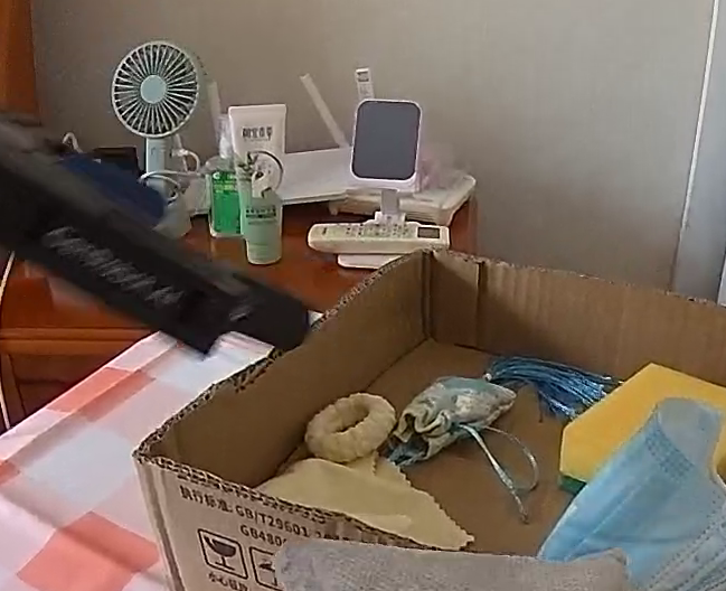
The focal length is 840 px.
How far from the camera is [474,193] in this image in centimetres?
95.4

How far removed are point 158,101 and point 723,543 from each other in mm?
733

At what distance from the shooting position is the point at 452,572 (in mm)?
141

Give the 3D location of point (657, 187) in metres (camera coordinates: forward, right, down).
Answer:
(0.995, 0.361, -0.143)

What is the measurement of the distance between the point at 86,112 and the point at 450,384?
0.808 meters

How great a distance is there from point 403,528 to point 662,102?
777 mm

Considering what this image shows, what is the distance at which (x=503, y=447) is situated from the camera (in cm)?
39.4

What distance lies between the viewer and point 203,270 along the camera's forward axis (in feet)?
0.700

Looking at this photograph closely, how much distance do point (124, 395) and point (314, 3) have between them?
0.630 m

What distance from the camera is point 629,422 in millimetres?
360

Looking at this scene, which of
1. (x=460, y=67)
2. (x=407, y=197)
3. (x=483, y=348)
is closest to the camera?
(x=483, y=348)

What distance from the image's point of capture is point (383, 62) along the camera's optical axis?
0.980m

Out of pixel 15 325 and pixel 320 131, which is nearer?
pixel 15 325

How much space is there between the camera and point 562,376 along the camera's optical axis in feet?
1.498

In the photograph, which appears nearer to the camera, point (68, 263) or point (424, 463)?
point (68, 263)

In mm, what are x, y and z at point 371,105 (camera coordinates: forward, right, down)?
(787, 5, -182)

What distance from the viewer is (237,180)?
773mm

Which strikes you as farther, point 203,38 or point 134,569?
point 203,38

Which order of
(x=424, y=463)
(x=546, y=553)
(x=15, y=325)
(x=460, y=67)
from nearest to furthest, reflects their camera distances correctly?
1. (x=546, y=553)
2. (x=424, y=463)
3. (x=15, y=325)
4. (x=460, y=67)

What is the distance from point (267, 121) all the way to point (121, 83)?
0.648ft

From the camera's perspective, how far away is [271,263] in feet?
2.618

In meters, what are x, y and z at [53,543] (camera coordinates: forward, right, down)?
(0.367, -0.151, 0.112)

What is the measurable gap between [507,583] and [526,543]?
0.202 metres
